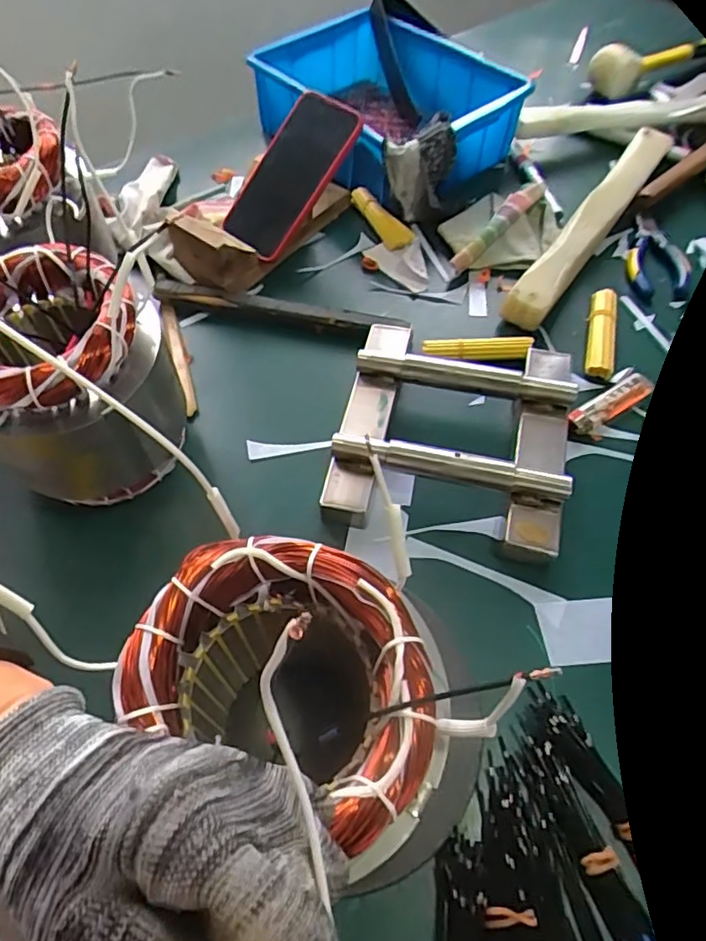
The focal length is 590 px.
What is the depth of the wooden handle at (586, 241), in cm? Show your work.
Opposite edges: (661, 131), (510, 324)
Physical size ≈ 25.4 cm
Apparent size = √((661 − 510)² + (324 − 131)²) = 245 px
Depth = focal length × physical size / apparent size = 590 × 25.4 / 245 = 61.2 cm
